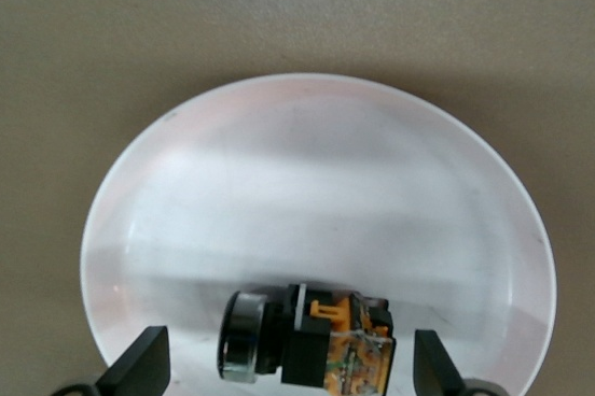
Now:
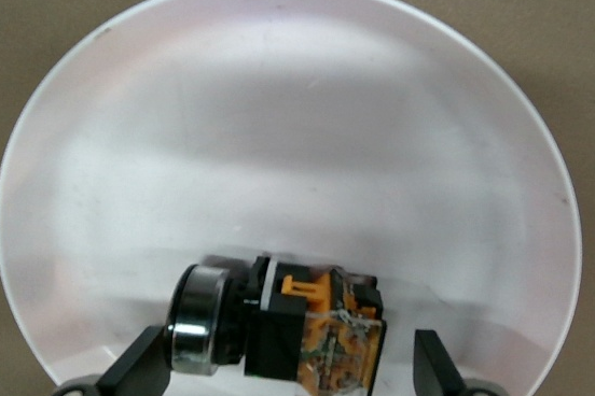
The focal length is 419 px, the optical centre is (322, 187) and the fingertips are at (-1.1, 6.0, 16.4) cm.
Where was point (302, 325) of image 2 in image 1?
[327, 342]
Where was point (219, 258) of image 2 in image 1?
[257, 285]
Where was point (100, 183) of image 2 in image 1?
[160, 225]
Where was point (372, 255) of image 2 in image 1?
[383, 280]
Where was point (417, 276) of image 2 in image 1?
[422, 298]
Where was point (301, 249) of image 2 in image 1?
[324, 274]
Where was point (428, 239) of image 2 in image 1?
[430, 268]
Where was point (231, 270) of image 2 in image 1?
[268, 295]
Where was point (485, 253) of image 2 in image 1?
[478, 279]
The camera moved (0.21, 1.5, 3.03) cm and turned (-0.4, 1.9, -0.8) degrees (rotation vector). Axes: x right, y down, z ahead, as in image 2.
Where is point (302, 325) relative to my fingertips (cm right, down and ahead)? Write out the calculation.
Same point in image 1: (327, 342)
Lens distortion: small
With the camera's turn undone = (327, 342) rotated by (0.4, -1.9, 0.8) degrees = (311, 339)
Shift in y = 339 - 325 = 14 px
Pixels from centre = 339 - 187 = 152 px
Depth = (focal length * move down - pixels from centre * move ahead) / shift = (419 * 1.5 - 152 * 3.03) / 14 = (628.5 - 460.56) / 14 = 167.94 / 14 = 12.0 cm
Right of the camera = (x - centre x) * depth / focal length = (302 - 322) * 12.0 / 419 = -0.6 cm
Down from the camera = (y - centre y) * depth / focal length = (325 - 187) * 12.0 / 419 = 4.0 cm
From the fingertips = (right, down, depth) - fingertips = (-0.6, 4.0, 12.0) - (-1.1, 6.0, 16.4) = (0.5, -2.0, -4.4) cm
If I closed now, would that point be between the fingertips? no
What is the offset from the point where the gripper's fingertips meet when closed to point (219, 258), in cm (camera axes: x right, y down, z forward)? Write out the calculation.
Same point in image 1: (257, 285)
Lens distortion: small
With the camera's turn undone = (257, 285) rotated by (0.4, -1.9, 0.8) degrees = (241, 281)
Shift in y = 281 - 258 = 23 px
Pixels from centre = 281 - 187 = 94 px
Depth = (focal length * move down - pixels from centre * move ahead) / shift = (419 * 1.5 - 94 * 3.03) / 23 = (628.5 - 284.82) / 23 = 343.68 / 23 = 14.9 cm
Right of the camera = (x - centre x) * depth / focal length = (219 - 322) * 14.9 / 419 = -3.7 cm
Down from the camera = (y - centre y) * depth / focal length = (258 - 187) * 14.9 / 419 = 2.5 cm
From the fingertips = (right, down, depth) - fingertips = (-3.7, 2.5, 14.9) - (-1.1, 6.0, 16.4) = (-2.6, -3.5, -1.5) cm
If I closed now, would that point be between the fingertips? no
